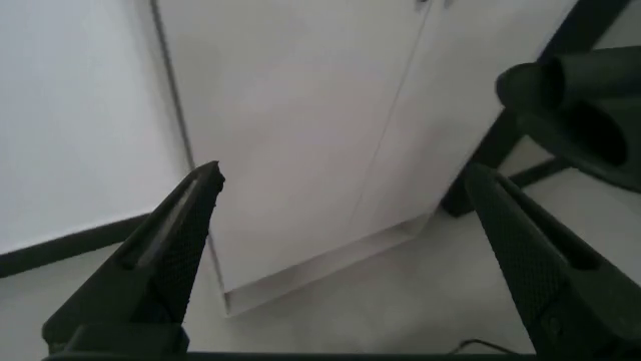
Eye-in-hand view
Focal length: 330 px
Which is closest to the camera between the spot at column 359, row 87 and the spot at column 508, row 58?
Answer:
spot at column 359, row 87
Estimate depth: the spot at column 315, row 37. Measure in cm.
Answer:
22.9
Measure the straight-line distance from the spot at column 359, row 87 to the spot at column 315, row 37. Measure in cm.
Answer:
7.2
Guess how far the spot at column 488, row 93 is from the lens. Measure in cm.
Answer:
43.7
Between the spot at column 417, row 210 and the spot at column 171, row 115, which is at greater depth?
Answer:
spot at column 417, row 210
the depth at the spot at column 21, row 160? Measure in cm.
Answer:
42.1
